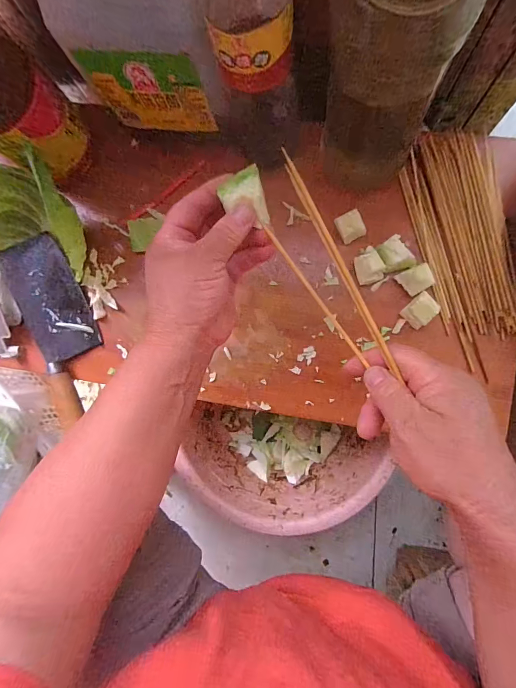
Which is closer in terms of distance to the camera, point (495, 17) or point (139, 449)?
point (139, 449)

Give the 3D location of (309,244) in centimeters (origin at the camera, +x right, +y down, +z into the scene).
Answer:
(6.8, -13.1, 46.3)

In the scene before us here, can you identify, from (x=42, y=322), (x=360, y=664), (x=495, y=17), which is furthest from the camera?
(x=42, y=322)

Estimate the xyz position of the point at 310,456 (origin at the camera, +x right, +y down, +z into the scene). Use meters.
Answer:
(0.103, 0.219, 0.684)

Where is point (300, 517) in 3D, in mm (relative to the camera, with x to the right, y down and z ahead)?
(70, 279, 564)

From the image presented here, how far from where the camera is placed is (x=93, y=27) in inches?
13.25

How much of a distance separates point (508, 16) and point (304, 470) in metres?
0.678

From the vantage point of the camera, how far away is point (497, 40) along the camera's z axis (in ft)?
1.179

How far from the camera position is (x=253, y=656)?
21.9 centimetres

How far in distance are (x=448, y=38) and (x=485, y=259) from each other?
0.245m

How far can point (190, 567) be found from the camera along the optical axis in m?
0.367

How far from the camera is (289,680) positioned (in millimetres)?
205

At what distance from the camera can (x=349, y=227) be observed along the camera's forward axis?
0.435 meters

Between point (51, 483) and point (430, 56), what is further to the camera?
point (430, 56)

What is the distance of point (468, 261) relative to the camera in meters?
0.424

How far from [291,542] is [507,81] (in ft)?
2.611

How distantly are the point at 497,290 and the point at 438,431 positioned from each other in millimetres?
305

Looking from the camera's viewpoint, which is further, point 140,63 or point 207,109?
point 207,109

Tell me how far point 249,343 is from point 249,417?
291mm

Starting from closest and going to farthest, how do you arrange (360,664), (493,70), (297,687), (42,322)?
(297,687) < (360,664) < (493,70) < (42,322)

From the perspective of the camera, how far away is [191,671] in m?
0.208

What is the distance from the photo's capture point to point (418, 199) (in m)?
0.437

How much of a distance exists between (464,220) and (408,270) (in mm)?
88
